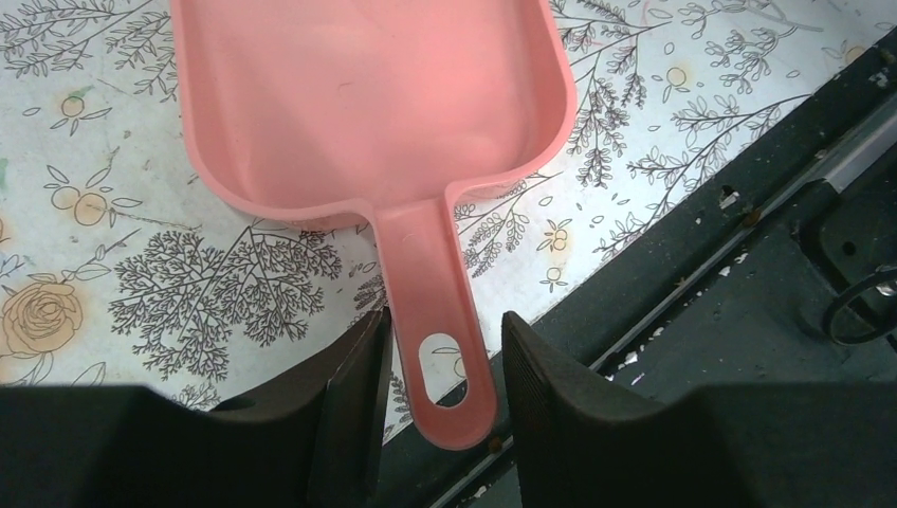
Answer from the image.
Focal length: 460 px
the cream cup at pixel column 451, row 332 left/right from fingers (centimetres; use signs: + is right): Can't see any cream cup.
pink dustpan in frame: True.
